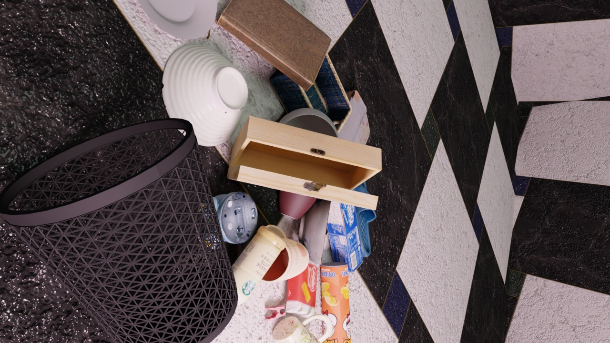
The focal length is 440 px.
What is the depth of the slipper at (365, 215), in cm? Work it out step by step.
Edges: (361, 184), (370, 254)
True size across the view ~ 18.1 cm
Apparent size = sqrt((370 - 361)**2 + (254 - 184)**2) = 71 px
Depth = focal length * true size / apparent size = 440 * 18.1 / 71 = 112.2 cm
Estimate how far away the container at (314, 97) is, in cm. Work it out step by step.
Edges: (269, 78), (349, 114)
True size across the view ~ 19.3 cm
Apparent size = sqrt((349 - 269)**2 + (114 - 78)**2) = 88 px
Depth = focal length * true size / apparent size = 440 * 19.3 / 88 = 96.5 cm
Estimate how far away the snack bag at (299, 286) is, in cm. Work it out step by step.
Edges: (310, 261), (306, 317)
True size across the view ~ 11.7 cm
Apparent size = sqrt((310 - 306)**2 + (317 - 261)**2) = 56 px
Depth = focal length * true size / apparent size = 440 * 11.7 / 56 = 91.9 cm
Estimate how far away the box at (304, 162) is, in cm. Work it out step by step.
Edges: (232, 144), (374, 175)
True size across the view ~ 25.7 cm
Apparent size = sqrt((374 - 232)**2 + (175 - 144)**2) = 145 px
Depth = focal length * true size / apparent size = 440 * 25.7 / 145 = 78.0 cm
